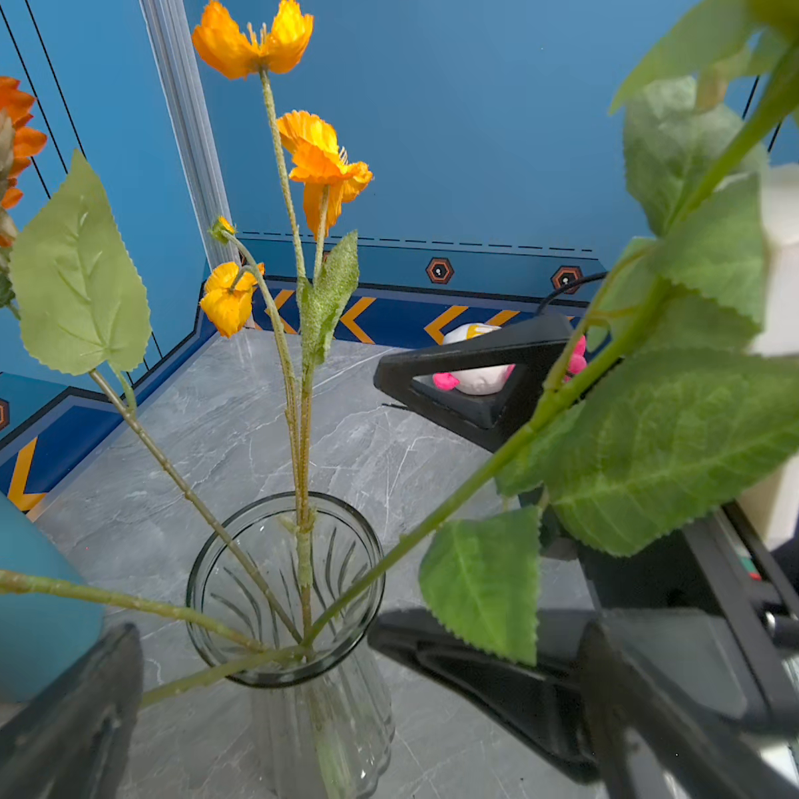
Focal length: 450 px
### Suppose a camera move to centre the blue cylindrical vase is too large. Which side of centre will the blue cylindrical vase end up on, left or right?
right

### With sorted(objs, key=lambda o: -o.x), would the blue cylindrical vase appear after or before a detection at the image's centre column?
after

